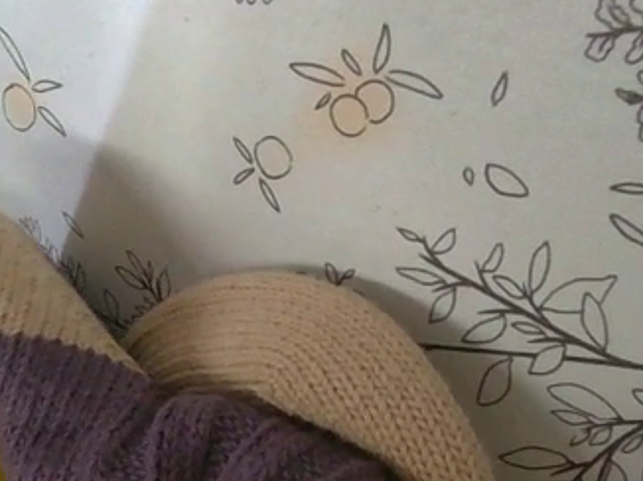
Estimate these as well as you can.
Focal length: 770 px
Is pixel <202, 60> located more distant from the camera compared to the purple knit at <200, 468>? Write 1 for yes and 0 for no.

1

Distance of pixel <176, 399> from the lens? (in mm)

Roughly 88 millimetres from the viewpoint.

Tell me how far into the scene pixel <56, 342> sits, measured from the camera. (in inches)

3 inches, roughly.

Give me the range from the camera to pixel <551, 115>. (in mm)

The camera is 81 millimetres from pixel <551, 115>.

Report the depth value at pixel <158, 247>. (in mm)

It's 117 millimetres away.

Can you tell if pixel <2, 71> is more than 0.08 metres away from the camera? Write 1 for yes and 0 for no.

1

